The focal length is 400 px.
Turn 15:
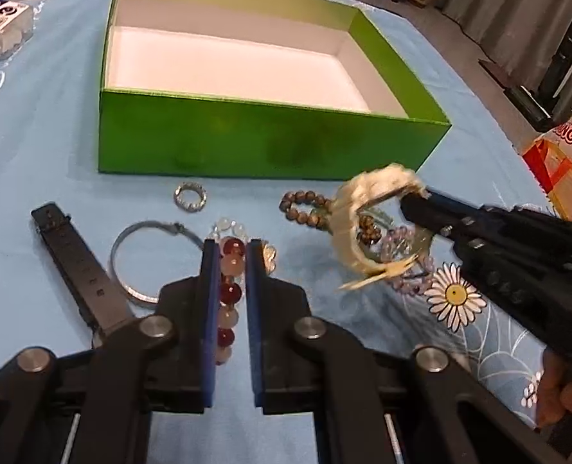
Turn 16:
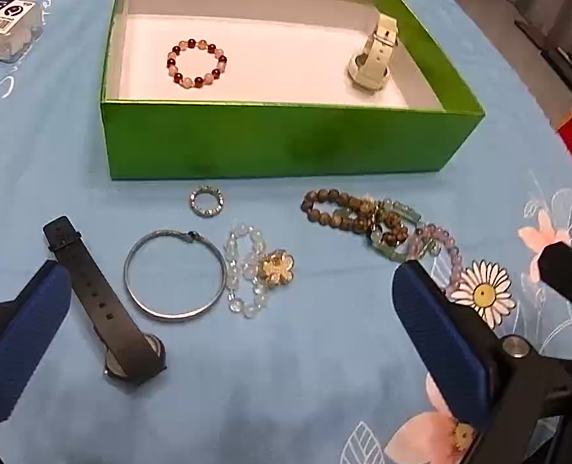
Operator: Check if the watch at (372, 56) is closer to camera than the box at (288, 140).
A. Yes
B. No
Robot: B
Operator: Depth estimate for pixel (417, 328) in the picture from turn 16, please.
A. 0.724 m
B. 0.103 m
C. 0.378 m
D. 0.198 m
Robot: B
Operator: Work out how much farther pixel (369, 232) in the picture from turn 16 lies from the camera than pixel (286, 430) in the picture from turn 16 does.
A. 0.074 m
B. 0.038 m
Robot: A
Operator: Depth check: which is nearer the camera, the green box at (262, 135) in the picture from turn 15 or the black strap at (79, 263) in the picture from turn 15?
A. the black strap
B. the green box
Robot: A
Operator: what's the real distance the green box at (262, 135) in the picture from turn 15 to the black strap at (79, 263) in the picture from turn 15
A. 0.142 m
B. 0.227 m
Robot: A
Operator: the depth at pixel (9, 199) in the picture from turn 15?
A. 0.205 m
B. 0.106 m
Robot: A
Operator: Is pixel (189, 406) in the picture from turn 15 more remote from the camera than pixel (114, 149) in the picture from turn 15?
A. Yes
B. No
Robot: B
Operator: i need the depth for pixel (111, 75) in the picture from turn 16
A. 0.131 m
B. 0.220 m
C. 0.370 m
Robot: B
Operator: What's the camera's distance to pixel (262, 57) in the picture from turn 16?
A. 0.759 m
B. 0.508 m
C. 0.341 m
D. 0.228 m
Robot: C
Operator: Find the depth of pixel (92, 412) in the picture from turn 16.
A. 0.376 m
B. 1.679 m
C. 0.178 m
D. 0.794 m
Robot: C
